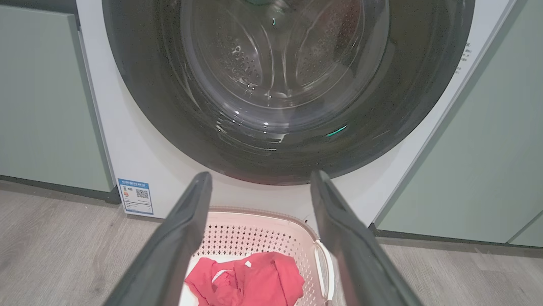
Tell me the distance from the viewpoint to the spot at pixel [425, 284]. Measure in mm. 646 millimeters.
Tell me the distance from the viewpoint to the spot at pixel [135, 178]. Measure in mm. 549 millimeters.
Tell me the distance from the viewpoint to the spot at pixel [19, 237]. Measure in mm. 553 millimeters.
Tell me the distance from the viewpoint to the spot at pixel [385, 109]. Measure in mm. 406 millimeters.
Tell me the distance from the viewpoint to the spot at pixel [522, 191]. Measure in mm. 579 millimeters.
Tell me the distance from the viewpoint to the spot at pixel [122, 30]. Measure in mm. 341 millimeters.
